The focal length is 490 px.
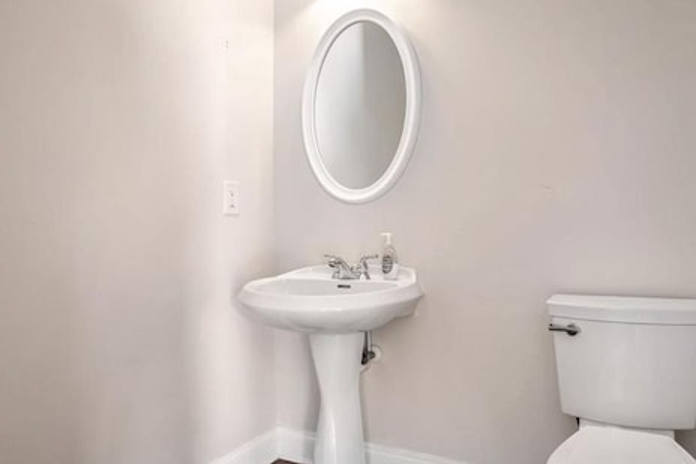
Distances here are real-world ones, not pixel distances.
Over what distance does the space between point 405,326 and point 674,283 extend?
35.0 inches

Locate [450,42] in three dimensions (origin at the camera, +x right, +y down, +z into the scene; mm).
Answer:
(368, -670, 1720)

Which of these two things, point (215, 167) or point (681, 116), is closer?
point (681, 116)

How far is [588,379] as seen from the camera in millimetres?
1320

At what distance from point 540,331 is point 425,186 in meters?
0.63

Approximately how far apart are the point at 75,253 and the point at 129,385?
0.43 meters

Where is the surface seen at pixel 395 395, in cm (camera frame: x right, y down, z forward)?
(18, 61, 184)

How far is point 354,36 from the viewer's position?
1.91m

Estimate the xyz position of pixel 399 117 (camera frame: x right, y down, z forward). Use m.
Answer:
(0.20, -0.42, 1.82)

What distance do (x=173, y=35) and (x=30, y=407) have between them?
115cm

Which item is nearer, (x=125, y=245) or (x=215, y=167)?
(x=125, y=245)

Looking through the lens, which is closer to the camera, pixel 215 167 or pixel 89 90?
pixel 89 90

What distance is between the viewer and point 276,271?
209cm

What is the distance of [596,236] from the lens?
4.87 ft

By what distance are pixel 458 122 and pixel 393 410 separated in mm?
1085

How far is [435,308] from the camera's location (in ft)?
5.74

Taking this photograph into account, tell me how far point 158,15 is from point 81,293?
0.87 m

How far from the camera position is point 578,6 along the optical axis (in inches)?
59.5

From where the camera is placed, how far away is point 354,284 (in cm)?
171

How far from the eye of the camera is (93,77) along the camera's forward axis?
1433 millimetres

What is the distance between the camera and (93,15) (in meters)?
1.43
